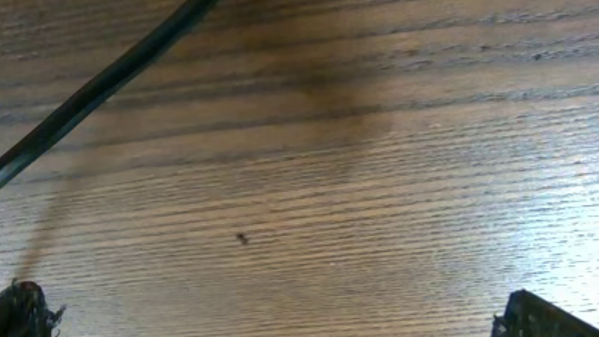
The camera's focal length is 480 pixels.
Estimate depth: pixel <321, 24>.
A: 22cm B: 12cm C: 39cm
B: 12cm
What's the z-distance of pixel <72, 302> from the camera?
A: 12cm B: 16cm
B: 16cm
please estimate depth for pixel <22, 136>
A: 7cm B: 14cm
B: 14cm
does pixel <580, 246> exceed 21cm in distance from the camera
A: Yes B: No
B: No
please estimate depth for pixel <423, 305>
A: 9cm B: 15cm C: 5cm D: 3cm
B: 15cm
what is distance of pixel <378, 147> to the camera
A: 2cm B: 4cm C: 13cm D: 7cm
C: 13cm
How far into the scene is pixel <336, 230>, counting from the camera?
A: 28cm B: 15cm C: 55cm
B: 15cm
